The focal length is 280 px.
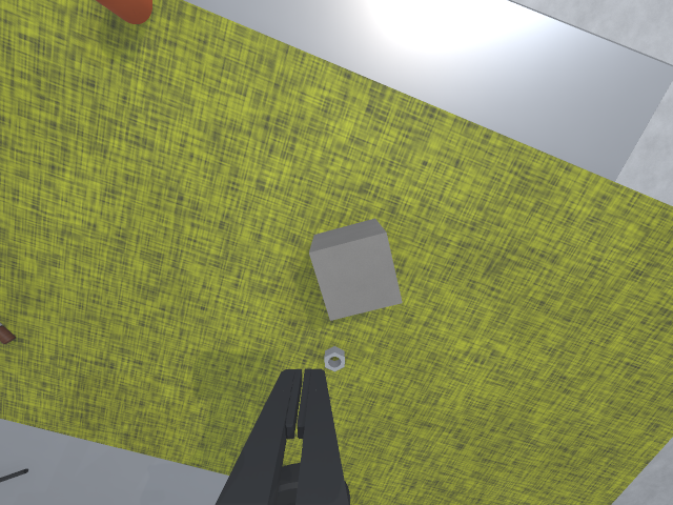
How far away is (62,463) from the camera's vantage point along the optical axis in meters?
0.270

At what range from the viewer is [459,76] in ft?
0.587

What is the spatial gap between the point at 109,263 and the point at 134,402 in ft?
0.421

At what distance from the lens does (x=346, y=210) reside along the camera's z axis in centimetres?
20.1

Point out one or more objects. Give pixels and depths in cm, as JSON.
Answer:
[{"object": "nut", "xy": [337, 363], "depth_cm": 23.3}, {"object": "cube", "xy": [354, 269], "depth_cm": 16.6}]

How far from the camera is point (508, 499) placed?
0.939ft

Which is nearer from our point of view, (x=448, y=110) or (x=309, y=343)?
(x=448, y=110)

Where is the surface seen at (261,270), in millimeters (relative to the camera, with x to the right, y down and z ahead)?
(-57, 14, 214)

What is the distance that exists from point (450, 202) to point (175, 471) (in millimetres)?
349

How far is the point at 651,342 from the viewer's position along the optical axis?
23.4cm

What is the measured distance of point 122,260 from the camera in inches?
8.30

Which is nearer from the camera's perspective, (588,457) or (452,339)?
(452,339)

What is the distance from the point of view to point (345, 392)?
247 millimetres

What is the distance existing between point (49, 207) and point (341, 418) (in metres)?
0.279

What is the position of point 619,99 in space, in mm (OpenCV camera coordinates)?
(183, -99, 183)

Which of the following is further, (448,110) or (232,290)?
(232,290)

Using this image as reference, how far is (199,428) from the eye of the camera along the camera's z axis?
0.257 m

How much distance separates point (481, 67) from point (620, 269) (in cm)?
18.4
